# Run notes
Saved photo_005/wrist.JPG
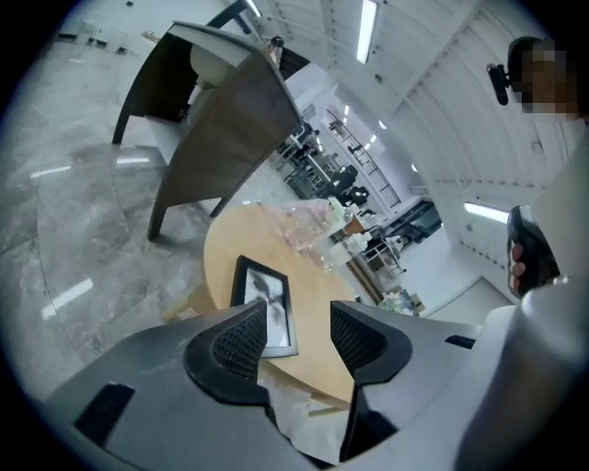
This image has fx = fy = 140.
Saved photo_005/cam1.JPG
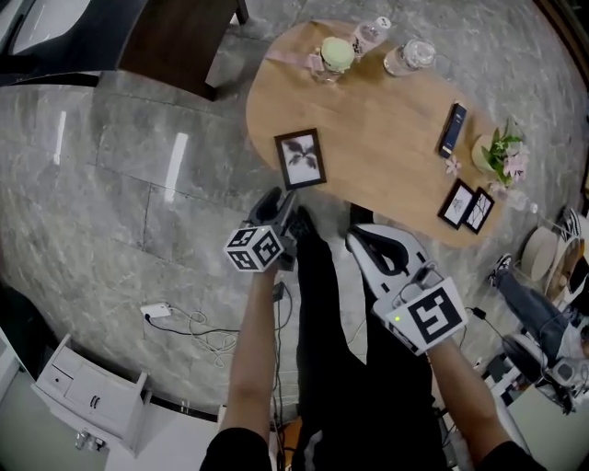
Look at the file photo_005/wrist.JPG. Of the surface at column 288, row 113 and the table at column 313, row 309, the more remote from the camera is the surface at column 288, row 113.
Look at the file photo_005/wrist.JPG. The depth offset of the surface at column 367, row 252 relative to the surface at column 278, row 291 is 3723 millimetres.
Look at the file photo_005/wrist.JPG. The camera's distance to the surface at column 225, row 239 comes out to 233 millimetres.
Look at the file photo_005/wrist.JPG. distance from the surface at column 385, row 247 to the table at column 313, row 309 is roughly 3908 millimetres
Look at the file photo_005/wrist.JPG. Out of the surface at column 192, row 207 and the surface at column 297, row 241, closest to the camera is the surface at column 297, row 241.
